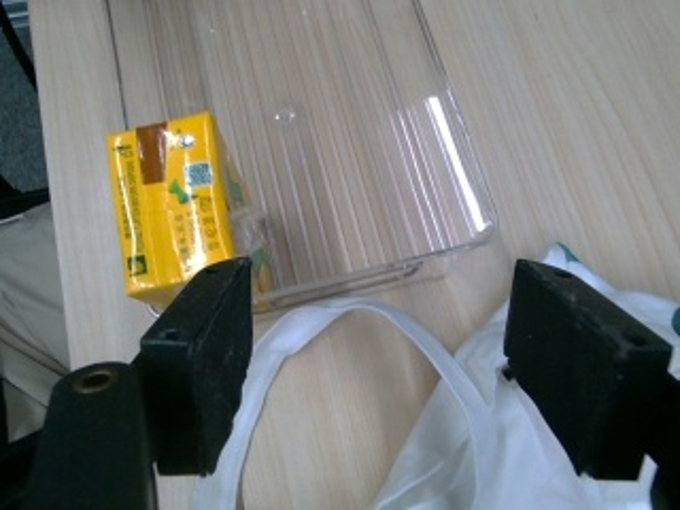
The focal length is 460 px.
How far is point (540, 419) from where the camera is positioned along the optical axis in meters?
0.23

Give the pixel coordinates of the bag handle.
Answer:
(368,307)

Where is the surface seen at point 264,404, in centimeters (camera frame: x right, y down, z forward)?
(-4.2, 8.3, 25.3)

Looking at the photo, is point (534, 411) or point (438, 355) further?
point (534, 411)

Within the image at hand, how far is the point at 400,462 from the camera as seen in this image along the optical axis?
0.736 ft

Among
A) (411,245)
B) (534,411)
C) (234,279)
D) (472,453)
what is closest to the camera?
(234,279)

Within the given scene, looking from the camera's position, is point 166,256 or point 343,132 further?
point 343,132

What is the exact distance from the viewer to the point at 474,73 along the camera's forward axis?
0.31 meters

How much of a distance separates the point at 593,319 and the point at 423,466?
0.16 meters

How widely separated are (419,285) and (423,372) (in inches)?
1.96

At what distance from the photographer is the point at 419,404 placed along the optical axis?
254mm

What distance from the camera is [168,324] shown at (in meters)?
0.07

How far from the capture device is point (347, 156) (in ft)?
0.96

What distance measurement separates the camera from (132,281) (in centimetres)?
15.6

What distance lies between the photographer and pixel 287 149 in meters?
0.29

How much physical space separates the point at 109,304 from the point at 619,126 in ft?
1.10

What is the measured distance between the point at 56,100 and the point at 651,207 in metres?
0.39

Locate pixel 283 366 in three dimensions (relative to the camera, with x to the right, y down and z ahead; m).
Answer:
(-0.032, 0.063, 0.259)
